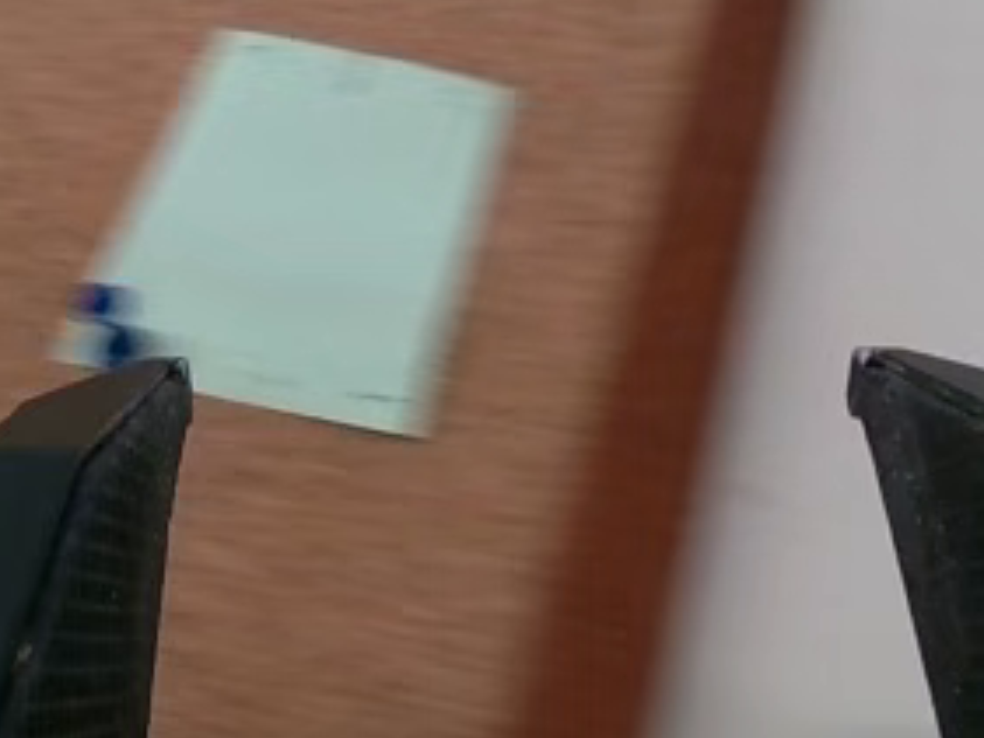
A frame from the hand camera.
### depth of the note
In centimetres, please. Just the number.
21.1

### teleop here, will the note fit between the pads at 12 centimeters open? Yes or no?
yes

